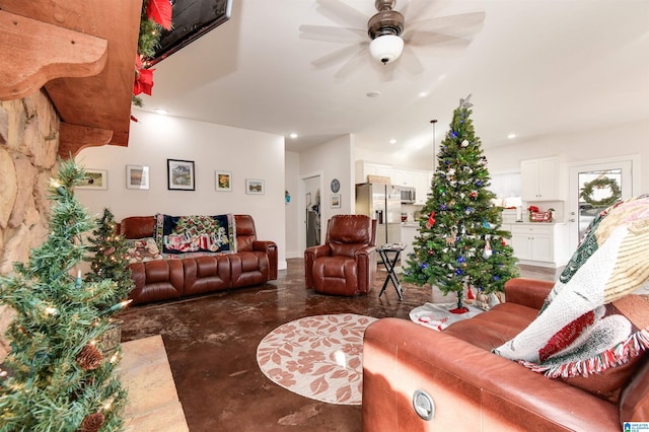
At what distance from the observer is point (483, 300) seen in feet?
9.19

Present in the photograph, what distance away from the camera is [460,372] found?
74 centimetres

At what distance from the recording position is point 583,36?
7.80 ft

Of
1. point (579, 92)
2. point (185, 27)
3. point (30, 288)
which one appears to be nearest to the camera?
point (30, 288)

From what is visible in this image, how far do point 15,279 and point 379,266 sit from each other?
5.18 meters

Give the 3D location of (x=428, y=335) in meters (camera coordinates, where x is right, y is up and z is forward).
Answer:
(0.34, -0.39, 0.89)

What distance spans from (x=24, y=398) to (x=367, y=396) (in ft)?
3.09

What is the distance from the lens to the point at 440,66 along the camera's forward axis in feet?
9.38

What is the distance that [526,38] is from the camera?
2.40m

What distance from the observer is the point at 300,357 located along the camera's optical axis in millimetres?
1982

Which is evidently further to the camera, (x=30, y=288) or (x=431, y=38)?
(x=431, y=38)

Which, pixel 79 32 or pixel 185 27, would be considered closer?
pixel 79 32

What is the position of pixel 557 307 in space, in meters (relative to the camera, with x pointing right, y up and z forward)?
(0.58, -0.23, 0.68)

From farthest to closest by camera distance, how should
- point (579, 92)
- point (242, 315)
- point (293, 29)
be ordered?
point (579, 92), point (242, 315), point (293, 29)

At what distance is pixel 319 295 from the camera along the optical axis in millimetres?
3477

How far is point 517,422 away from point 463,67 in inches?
127

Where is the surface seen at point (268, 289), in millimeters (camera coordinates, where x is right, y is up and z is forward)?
(-777, -1016, 3779)

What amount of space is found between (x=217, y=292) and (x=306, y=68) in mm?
2957

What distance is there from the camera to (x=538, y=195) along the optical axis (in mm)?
5645

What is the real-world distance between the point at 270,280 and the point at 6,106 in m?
3.69

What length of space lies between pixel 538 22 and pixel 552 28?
0.19 meters

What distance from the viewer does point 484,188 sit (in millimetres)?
2688

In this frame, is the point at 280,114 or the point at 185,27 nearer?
the point at 185,27
